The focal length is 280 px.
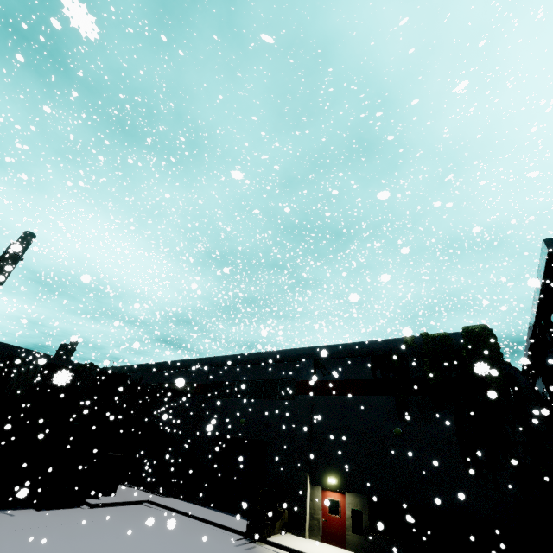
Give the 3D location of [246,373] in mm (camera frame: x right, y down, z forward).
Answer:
(-2542, 8289, 23578)

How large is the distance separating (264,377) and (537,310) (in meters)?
21.5

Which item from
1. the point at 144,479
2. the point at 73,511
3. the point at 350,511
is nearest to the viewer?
the point at 350,511

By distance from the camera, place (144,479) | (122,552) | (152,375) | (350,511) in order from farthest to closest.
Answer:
(152,375), (144,479), (350,511), (122,552)

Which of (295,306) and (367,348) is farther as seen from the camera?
(367,348)

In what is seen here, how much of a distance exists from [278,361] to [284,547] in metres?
10.7

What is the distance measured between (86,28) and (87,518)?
72.9 ft

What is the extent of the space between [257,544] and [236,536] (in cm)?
157

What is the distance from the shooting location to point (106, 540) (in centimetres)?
1262

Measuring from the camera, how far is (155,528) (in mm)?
15008

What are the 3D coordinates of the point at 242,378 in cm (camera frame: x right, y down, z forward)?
(-291, 873, 2356)

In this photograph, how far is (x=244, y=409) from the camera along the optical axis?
21.9 metres

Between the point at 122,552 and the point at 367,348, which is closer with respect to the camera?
the point at 122,552

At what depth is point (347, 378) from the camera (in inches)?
732

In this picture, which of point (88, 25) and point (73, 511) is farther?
point (73, 511)

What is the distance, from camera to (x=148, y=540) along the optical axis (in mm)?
13195

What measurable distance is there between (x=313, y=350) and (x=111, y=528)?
49.3ft

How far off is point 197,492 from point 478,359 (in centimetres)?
2109

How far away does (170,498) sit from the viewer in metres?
21.3

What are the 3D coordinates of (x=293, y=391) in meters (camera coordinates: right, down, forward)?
(1.25, 8.54, 20.47)

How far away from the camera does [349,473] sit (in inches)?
625

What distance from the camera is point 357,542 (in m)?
14.2

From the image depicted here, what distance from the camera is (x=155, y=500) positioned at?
64.7 ft
